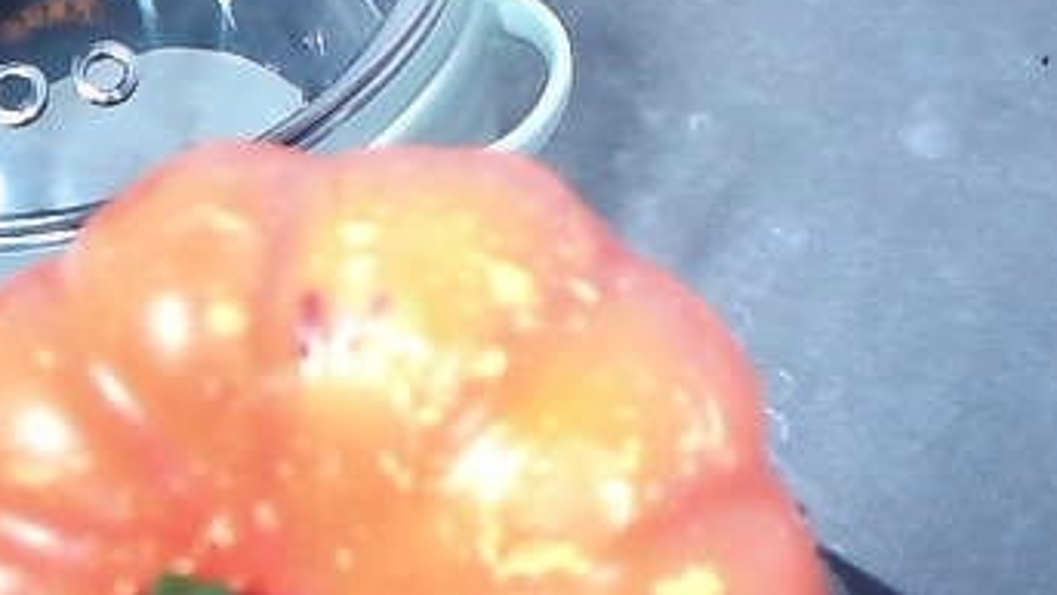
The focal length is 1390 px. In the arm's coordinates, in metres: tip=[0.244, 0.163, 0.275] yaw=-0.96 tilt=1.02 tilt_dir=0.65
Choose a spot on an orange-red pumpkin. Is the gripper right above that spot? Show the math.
Orange-red pumpkin: at (343, 584)
Spot straight below the gripper: (335, 566)
Offset right in the image ≈ 0.002 m
Offset up in the image ≈ -0.017 m
Image right, in the arm's axes = (cos(yaw), sin(yaw)) = (cos(-0.96), sin(-0.96)) = (0.574, -0.819)
Image up, in the arm's axes = (-sin(yaw), cos(yaw)) = (0.819, 0.574)
Move = offset right × image right + offset up × image up = 0.002 × (0.574, -0.819) + (-0.017) × (0.819, 0.574) = (-0.013, -0.011) m
Target = tip + move = (0.244, 0.163) + (-0.013, -0.011) = (0.231, 0.152) m
Length of the move = √((-0.013)² + (-0.011)²) = 0.017 m
Lined up (within 0.02 m)? 0.017 < 0.02, so yes
